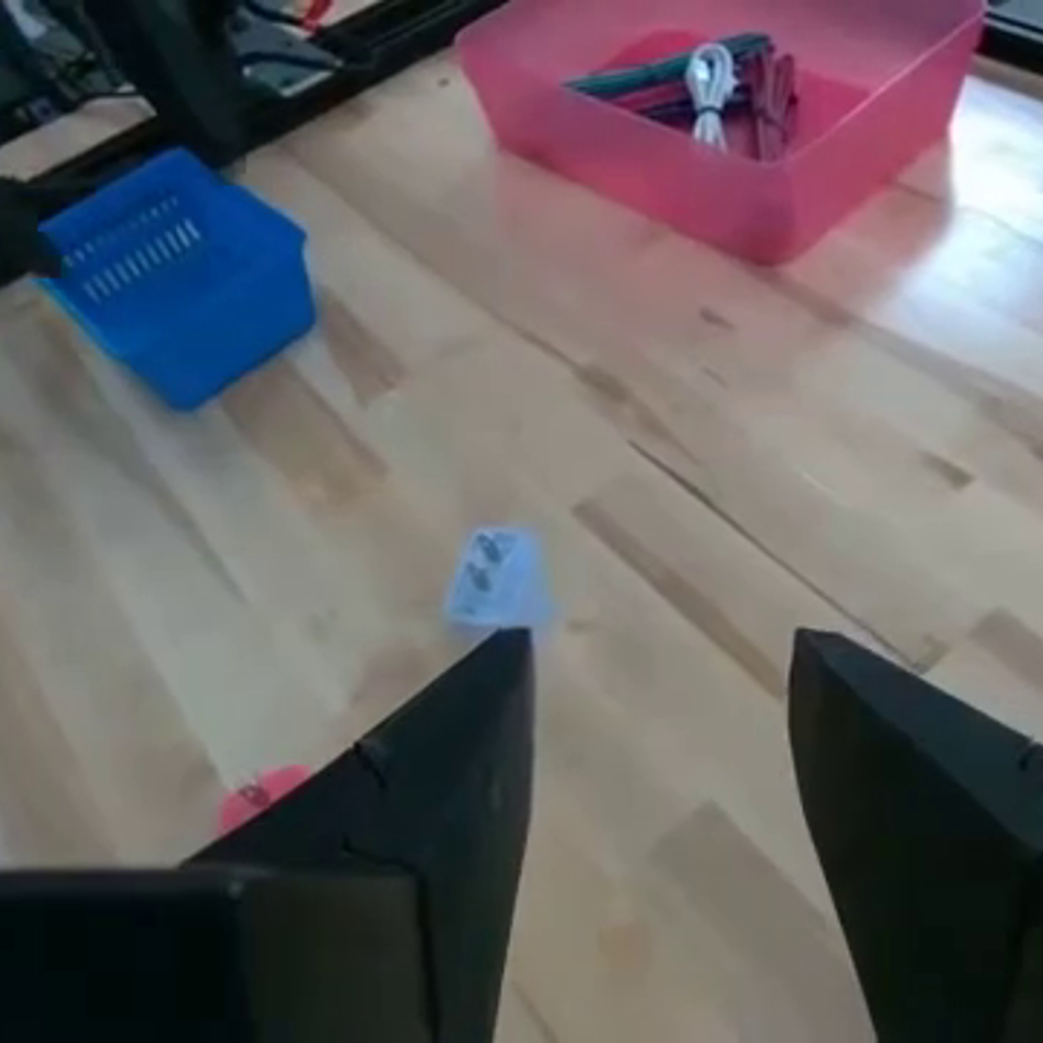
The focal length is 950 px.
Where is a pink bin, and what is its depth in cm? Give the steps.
Pixel: (879, 53)
Opposite edges: (493, 131), (943, 131)
Apparent size = 943 − 493 = 450 px
True size ≈ 26.3 cm
Depth = focal length × true size ÷ apparent size = 950 × 26.3 ÷ 450 = 55.5 cm
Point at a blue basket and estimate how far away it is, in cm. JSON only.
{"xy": [178, 221], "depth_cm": 56.6}
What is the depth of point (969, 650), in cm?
34.6
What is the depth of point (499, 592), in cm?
34.4
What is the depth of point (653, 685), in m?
0.359
